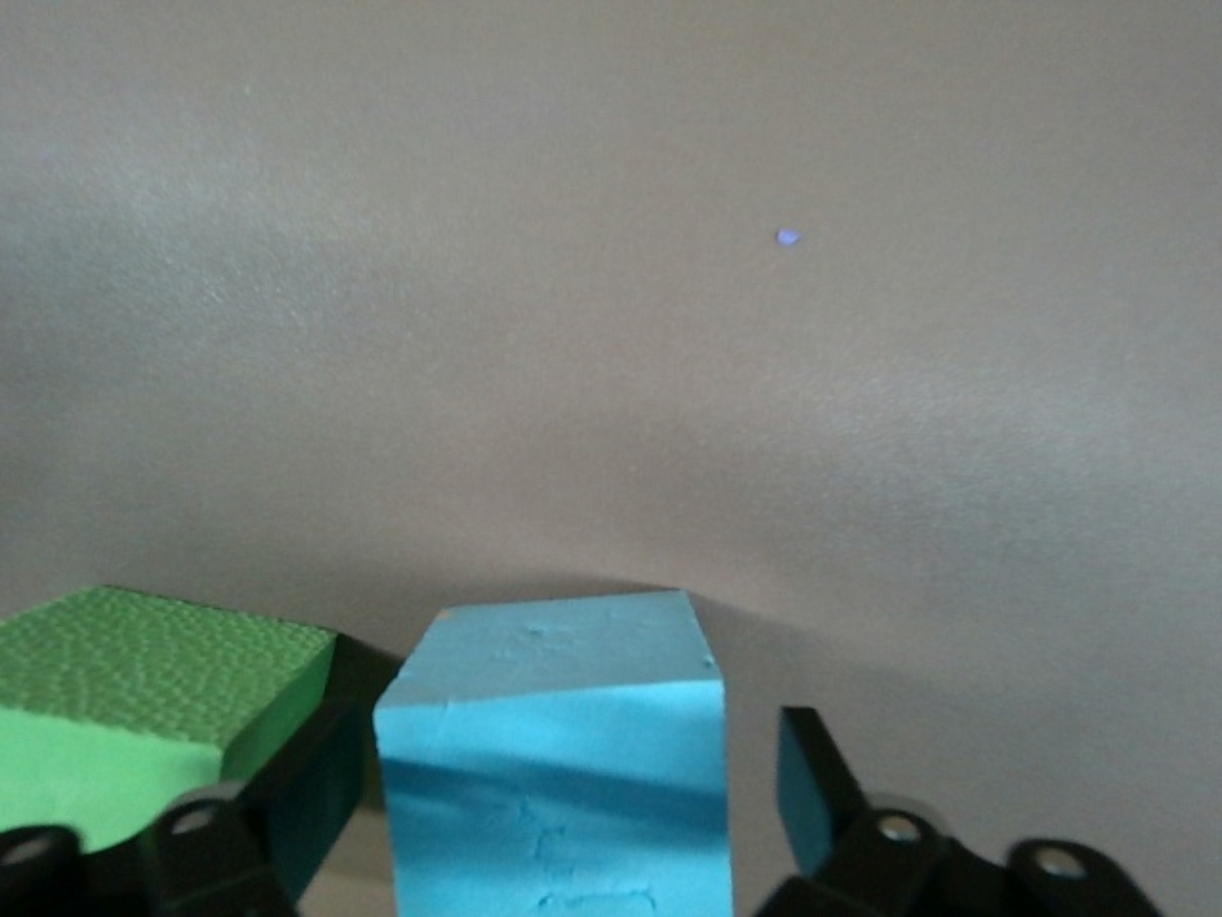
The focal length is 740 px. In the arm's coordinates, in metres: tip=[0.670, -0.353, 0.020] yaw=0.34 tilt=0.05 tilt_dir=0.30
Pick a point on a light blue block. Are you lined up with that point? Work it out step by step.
Light blue block: at (556, 767)
Going straight down, the gripper lands at: (570, 746)
Gap right in the picture ≈ -0.002 m
Gap up in the picture ≈ 0.012 m (as if seen from straight overhead; perspective puts the point's pixel below the landing spot)
Picture right, in the arm's axes = (cos(yaw), sin(yaw)) = (cos(0.34), sin(0.34)) = (0.943, 0.333)
Picture up, in the arm's axes = (-sin(yaw), cos(yaw)) = (-0.333, 0.943)
Move = gap right × picture right + gap up × picture up = -0.002 × (0.943, 0.333) + 0.012 × (-0.333, 0.943) = (-0.006, 0.011) m
Goal = tip + move = (0.670, -0.353) + (-0.006, 0.011) = (0.664, -0.342) m
Distance to move = √((-0.006)² + 0.011²) = 0.013 m
Lined up (within 0.02 m)? 0.013 < 0.02, so yes
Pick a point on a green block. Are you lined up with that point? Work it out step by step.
Green block: at (134, 698)
Going straight down, the gripper lands at: (570, 746)
Gap right in the picture ≈ -0.080 m
Gap up in the picture ≈ 0.023 m
Picture right, in the arm's axes = (cos(yaw), sin(yaw)) = (cos(0.34), sin(0.34)) = (0.943, 0.333)
Picture up, in the arm's axes = (-sin(yaw), cos(yaw)) = (-0.333, 0.943)
Move = gap right × picture right + gap up × picture up = -0.080 × (0.943, 0.333) + 0.023 × (-0.333, 0.943) = (-0.083, -0.005) m
Goal = tip + move = (0.670, -0.353) + (-0.083, -0.005) = (0.587, -0.358) m
Distance to move = √((-0.083)² + (-0.005)²) = 0.083 m
Lined up (within 0.02 m)? 0.083 ≥ 0.02, so no
